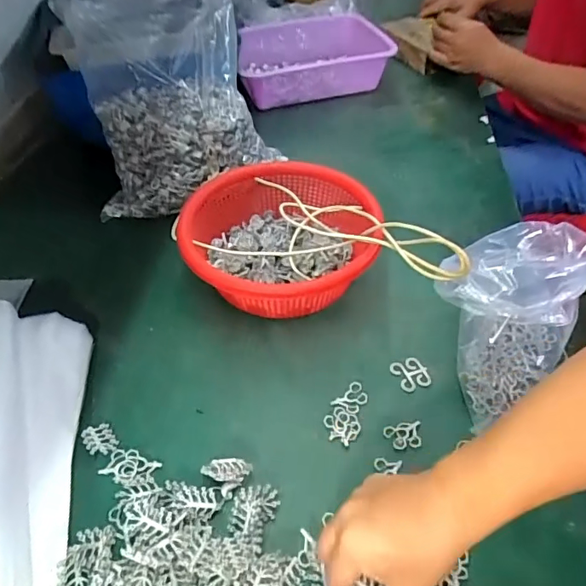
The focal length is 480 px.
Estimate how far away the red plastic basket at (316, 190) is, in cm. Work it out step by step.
Endpoints: (177, 246), (379, 246)
Actual size ≈ 24.0 cm
Size in pixels = 379 − 177 = 202 px
Depth = focal length × actual size ÷ size in pixels = 480 × 24.0 ÷ 202 = 57.0 cm
